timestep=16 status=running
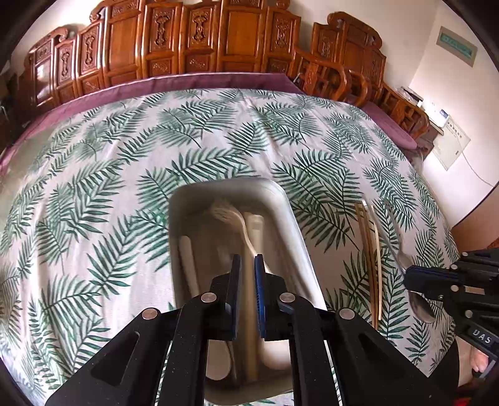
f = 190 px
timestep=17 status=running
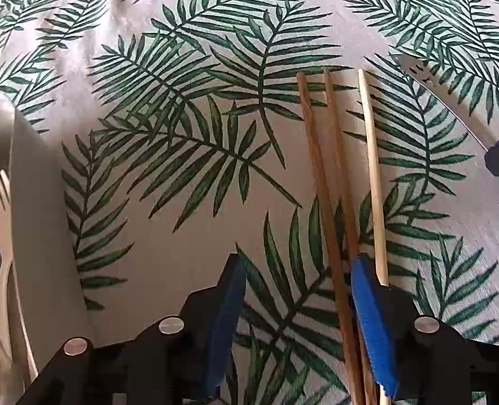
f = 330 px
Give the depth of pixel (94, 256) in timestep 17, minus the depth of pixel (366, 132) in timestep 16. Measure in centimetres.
-31.5 centimeters
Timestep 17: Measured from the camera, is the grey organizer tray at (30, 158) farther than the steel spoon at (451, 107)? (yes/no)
no
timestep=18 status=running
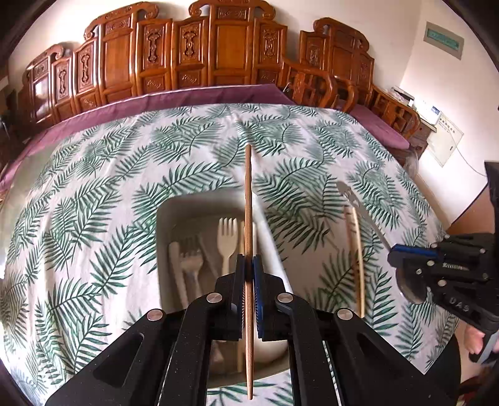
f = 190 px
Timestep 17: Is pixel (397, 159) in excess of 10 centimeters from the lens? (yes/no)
yes
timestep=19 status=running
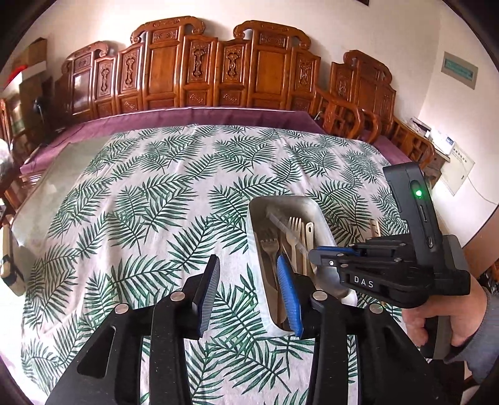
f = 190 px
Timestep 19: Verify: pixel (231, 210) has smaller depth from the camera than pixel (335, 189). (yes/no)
yes
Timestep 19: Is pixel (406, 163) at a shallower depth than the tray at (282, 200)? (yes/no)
yes
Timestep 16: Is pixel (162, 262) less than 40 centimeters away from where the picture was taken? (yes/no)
yes
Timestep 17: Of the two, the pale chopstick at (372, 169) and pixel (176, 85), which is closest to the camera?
the pale chopstick at (372, 169)
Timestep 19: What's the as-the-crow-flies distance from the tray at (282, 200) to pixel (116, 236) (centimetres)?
about 29.7 centimeters
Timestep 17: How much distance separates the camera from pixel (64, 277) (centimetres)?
about 13.1 centimeters
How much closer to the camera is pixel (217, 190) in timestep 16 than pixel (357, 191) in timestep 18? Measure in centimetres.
13.9 centimeters
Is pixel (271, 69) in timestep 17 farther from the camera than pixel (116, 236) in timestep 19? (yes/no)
no
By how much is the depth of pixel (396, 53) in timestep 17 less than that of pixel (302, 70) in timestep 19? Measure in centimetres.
80.0 centimeters
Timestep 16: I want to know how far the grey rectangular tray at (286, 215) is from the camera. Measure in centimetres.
about 19.9 centimeters
